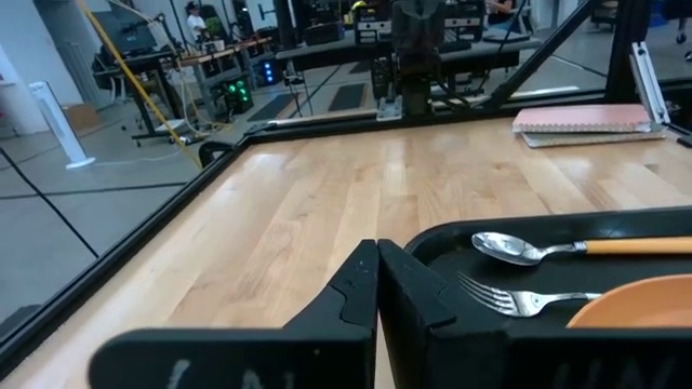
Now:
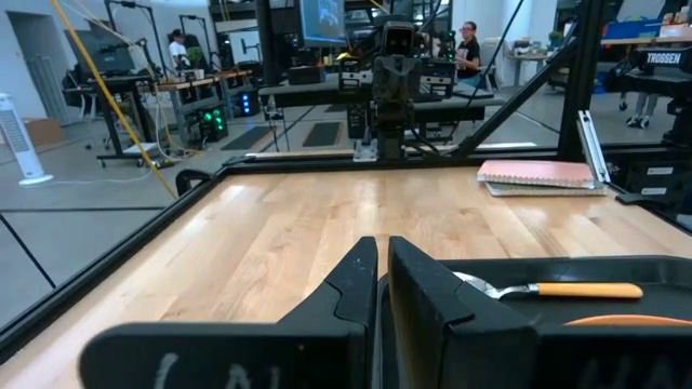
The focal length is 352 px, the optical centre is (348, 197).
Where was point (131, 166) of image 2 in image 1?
[164, 144]
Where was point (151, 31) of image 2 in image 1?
[169, 6]
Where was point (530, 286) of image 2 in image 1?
[576, 245]
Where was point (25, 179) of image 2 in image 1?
[71, 163]
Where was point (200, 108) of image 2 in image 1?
[223, 80]
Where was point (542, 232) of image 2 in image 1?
[588, 184]
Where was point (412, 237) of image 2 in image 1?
[441, 198]
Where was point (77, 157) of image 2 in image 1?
[114, 138]
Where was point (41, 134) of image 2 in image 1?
[80, 119]
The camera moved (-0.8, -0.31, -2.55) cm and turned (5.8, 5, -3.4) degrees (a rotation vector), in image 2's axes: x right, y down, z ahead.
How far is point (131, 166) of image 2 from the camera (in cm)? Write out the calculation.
In image 1: (164, 144)
Lens distortion: small
Corrected for the turn = (164, 144) rotated by (-5.8, -5, 3.4) degrees = (128, 166)
Parallax in x = 128 - 131 = -3 px, too small to triangulate
Depth ≈ 409.8 cm
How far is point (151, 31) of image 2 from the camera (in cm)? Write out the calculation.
In image 1: (169, 6)
Lens distortion: small
Corrected for the turn = (169, 6) rotated by (-5.8, -5, 3.4) degrees = (150, 31)
Parallax in x = 150 - 151 = -1 px, too small to triangulate
Depth ≈ 451.2 cm
